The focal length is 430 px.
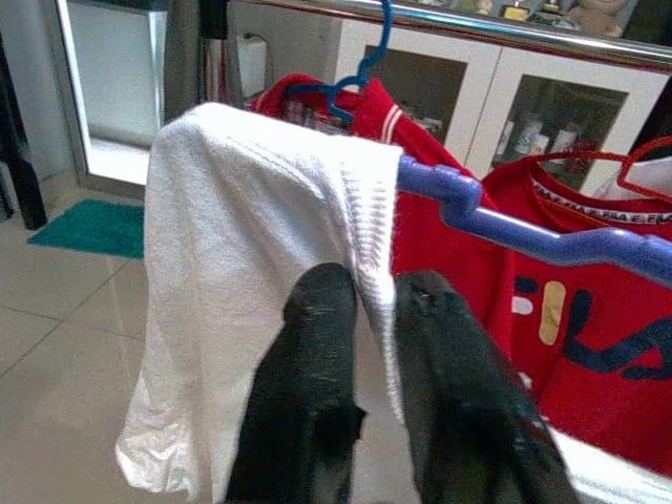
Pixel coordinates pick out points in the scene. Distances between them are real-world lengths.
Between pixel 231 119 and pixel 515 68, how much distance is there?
3.370 ft

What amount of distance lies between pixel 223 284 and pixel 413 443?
3.34 inches

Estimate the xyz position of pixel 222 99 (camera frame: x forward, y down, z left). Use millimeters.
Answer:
(391, -141, 109)

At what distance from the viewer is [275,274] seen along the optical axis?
0.419ft

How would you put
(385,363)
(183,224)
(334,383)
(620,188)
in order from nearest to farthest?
(334,383), (385,363), (183,224), (620,188)

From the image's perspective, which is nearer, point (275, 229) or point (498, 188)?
point (275, 229)

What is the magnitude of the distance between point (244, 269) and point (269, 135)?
0.045 meters

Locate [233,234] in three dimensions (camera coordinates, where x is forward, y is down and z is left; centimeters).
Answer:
(12.5, -0.5, 3.1)

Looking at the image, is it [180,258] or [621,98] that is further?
[621,98]

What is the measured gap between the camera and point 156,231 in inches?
5.41

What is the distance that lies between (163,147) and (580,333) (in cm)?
50.6

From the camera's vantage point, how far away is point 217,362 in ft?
0.528

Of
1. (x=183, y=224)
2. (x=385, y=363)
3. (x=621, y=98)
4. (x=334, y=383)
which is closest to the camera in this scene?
(x=334, y=383)

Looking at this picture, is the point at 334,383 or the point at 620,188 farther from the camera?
the point at 620,188

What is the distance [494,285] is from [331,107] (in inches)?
9.12

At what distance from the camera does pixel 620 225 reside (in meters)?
0.451

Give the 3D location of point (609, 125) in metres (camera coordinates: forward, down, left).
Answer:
(1.022, -0.306, -0.644)

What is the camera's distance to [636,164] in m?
0.449

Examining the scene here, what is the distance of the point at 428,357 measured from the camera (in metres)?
0.066

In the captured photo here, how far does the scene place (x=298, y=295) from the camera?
7.8 centimetres

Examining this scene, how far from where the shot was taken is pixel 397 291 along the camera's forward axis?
0.278ft

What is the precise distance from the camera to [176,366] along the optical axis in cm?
18.1
